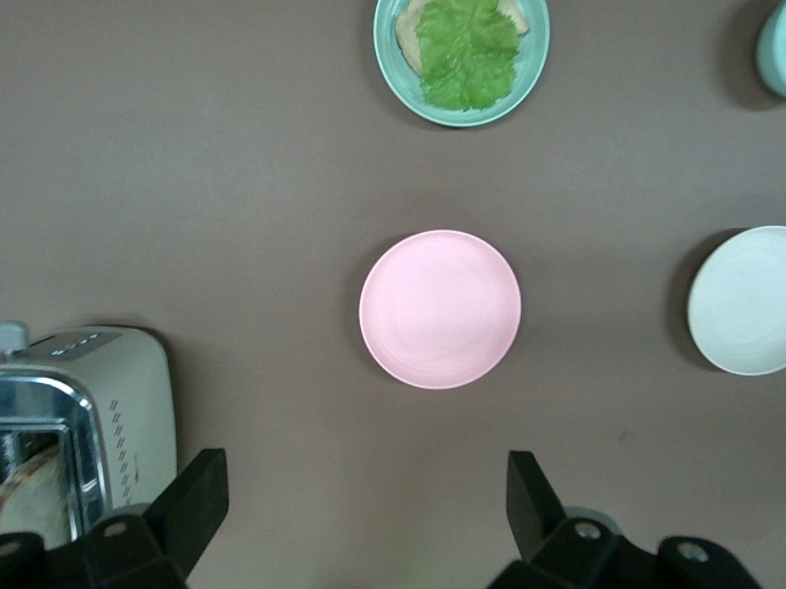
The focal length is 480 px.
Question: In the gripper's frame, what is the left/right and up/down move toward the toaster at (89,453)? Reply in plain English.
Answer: It's 10.7 inches left and 4.0 inches down in the gripper's frame.

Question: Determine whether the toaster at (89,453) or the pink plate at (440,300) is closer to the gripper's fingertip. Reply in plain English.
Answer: The toaster is nearer.

